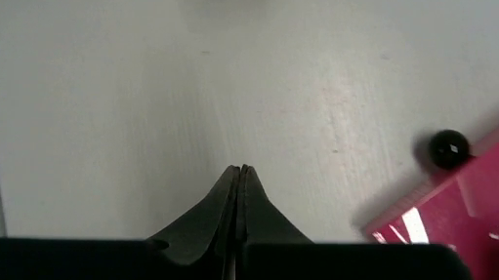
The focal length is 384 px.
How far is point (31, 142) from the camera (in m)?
0.33
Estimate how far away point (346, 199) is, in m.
0.31
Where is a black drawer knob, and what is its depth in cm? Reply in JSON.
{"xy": [449, 148], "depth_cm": 28.0}
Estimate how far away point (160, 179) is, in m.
0.32
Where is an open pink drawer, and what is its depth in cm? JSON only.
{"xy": [491, 225], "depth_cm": 29.8}
